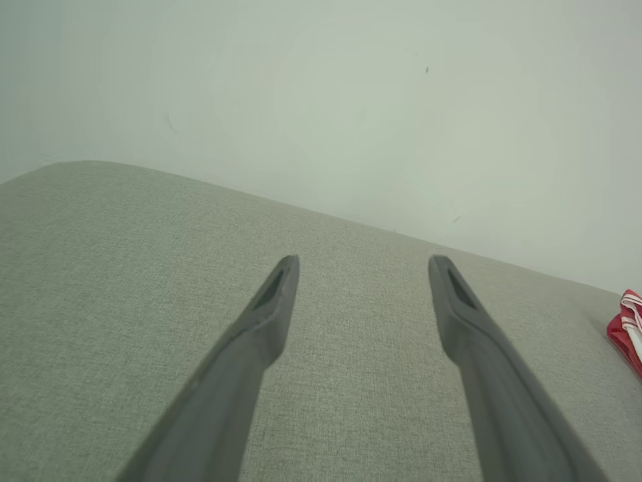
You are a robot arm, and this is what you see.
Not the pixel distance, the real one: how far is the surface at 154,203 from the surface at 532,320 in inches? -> 18.2
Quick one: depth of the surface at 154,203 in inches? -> 15.0
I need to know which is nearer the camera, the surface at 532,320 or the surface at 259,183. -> surface at 532,320
